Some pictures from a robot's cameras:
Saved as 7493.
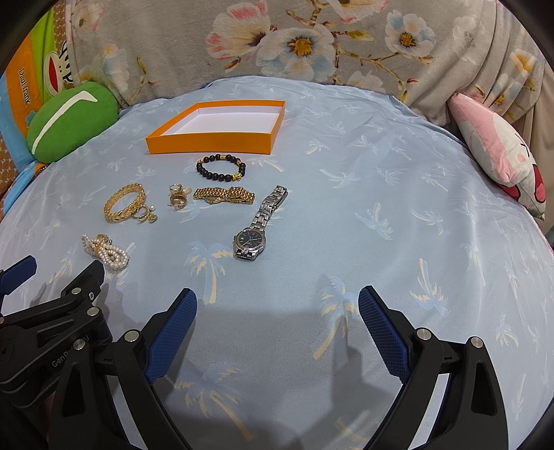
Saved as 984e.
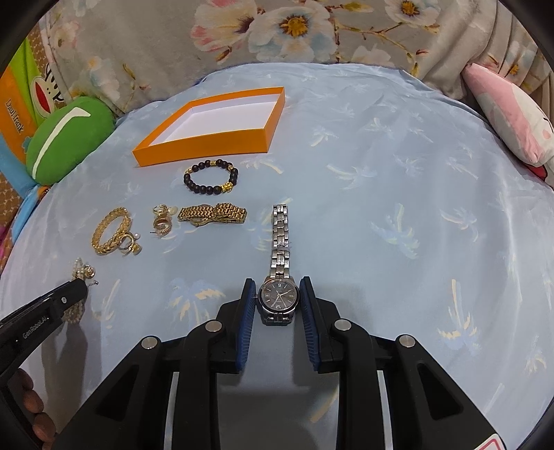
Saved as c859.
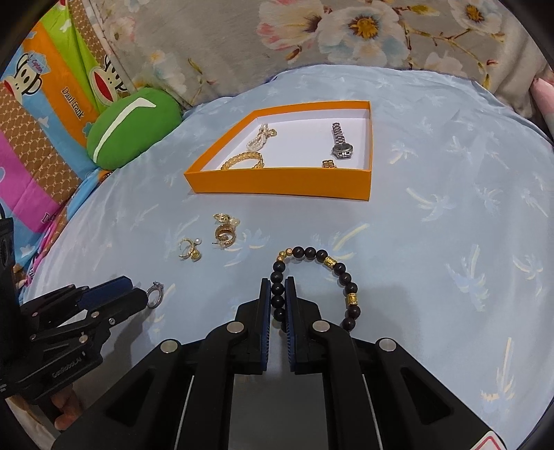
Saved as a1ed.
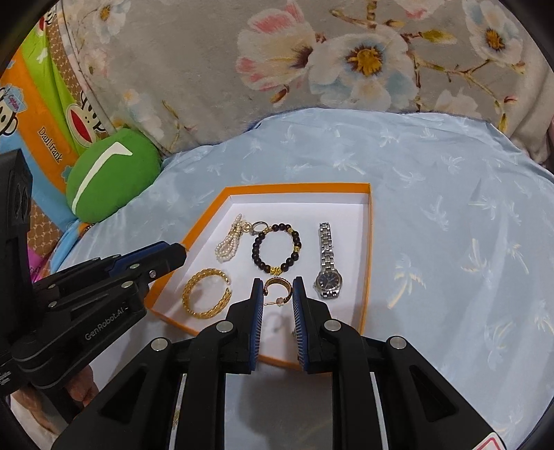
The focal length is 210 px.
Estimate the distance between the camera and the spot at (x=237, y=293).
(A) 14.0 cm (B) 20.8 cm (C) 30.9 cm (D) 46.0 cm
(B) 20.8 cm
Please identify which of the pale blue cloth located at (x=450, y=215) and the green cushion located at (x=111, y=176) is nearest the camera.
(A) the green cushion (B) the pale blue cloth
(B) the pale blue cloth
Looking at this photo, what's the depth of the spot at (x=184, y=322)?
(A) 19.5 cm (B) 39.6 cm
(A) 19.5 cm
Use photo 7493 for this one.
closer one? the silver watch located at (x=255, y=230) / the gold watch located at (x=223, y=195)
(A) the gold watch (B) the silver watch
(B) the silver watch
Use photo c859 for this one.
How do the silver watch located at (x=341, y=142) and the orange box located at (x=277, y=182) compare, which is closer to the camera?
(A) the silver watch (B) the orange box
(B) the orange box
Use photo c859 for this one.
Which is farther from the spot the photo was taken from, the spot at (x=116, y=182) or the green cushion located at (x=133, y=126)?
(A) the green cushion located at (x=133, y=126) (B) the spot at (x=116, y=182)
(A) the green cushion located at (x=133, y=126)
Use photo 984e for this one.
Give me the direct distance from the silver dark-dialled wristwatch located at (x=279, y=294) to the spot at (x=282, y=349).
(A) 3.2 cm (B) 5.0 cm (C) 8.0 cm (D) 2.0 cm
(A) 3.2 cm
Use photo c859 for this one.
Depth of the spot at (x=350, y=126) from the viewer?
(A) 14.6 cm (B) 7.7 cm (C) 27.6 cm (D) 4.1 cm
(C) 27.6 cm
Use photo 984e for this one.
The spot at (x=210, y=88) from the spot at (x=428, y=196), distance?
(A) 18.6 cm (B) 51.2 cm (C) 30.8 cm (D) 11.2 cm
(B) 51.2 cm
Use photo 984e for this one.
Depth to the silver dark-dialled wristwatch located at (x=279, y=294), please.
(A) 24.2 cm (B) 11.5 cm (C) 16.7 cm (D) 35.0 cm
(B) 11.5 cm
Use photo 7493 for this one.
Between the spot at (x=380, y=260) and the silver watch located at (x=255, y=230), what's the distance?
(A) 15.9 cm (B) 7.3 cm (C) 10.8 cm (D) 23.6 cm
(C) 10.8 cm
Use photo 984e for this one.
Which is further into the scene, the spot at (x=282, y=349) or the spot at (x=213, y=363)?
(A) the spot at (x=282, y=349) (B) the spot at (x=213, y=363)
(A) the spot at (x=282, y=349)
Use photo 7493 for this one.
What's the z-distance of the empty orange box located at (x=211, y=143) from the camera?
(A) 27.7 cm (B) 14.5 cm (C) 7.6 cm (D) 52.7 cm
(A) 27.7 cm
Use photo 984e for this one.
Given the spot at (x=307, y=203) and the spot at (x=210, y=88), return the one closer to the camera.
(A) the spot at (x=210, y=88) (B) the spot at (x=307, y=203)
(B) the spot at (x=307, y=203)
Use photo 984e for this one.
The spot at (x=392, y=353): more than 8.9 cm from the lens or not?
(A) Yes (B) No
(B) No
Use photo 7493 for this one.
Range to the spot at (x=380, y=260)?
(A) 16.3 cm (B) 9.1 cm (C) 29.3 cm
(A) 16.3 cm
